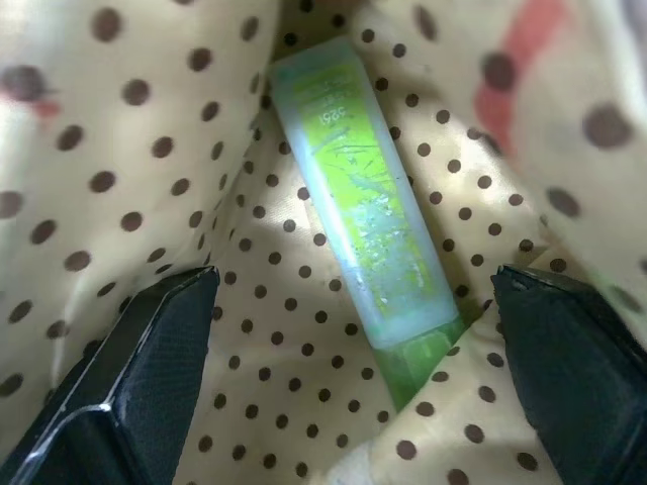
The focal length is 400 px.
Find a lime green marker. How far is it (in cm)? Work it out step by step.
Location: (349, 162)
Endpoints: (305, 51), (431, 371)
Size in the image = sqrt((431 - 305)^2 + (371 - 51)^2) = 344 px
Actual size ≈ 9.0 cm
Distance from the camera = focal length * actual size / size in the image = 400 * 9.0 / 344 = 10.5 cm
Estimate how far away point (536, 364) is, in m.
0.079
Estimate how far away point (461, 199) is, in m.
0.116
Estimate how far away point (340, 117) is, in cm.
10.4
